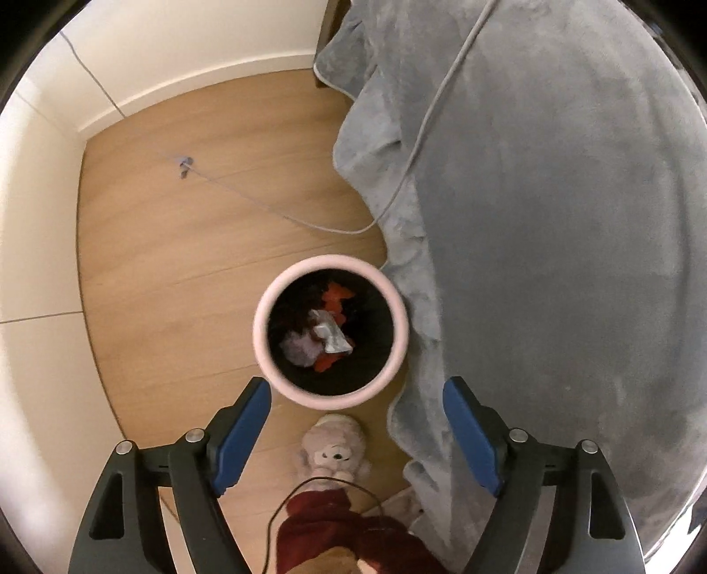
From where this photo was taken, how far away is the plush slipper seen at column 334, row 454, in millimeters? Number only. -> 461
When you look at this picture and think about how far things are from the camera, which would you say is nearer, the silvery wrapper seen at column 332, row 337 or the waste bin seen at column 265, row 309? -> waste bin
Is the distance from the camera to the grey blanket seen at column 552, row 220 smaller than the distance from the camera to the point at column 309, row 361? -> Yes.
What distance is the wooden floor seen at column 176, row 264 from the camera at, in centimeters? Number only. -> 43.8
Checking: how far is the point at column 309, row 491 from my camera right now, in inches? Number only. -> 17.5
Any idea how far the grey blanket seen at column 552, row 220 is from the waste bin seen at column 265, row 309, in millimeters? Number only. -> 263
